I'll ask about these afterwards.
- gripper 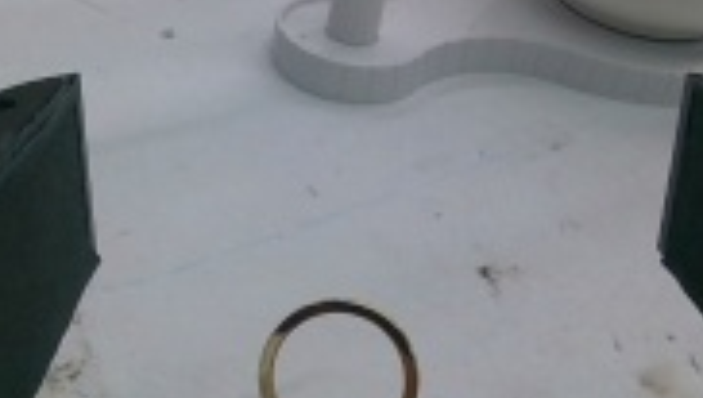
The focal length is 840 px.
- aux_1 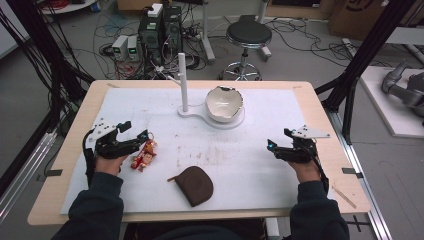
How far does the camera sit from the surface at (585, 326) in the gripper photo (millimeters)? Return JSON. {"value_mm": 237}
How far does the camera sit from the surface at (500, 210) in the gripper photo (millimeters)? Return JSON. {"value_mm": 270}
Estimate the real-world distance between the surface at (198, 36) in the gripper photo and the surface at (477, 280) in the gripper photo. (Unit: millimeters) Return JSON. {"value_mm": 150}
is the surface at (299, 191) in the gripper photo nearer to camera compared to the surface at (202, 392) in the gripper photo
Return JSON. {"value": false}
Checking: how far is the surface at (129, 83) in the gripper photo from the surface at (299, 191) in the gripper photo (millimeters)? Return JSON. {"value_mm": 79}
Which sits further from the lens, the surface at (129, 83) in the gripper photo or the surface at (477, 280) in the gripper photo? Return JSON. {"value": "surface at (129, 83) in the gripper photo"}
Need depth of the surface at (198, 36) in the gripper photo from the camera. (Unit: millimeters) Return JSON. {"value_mm": 322}
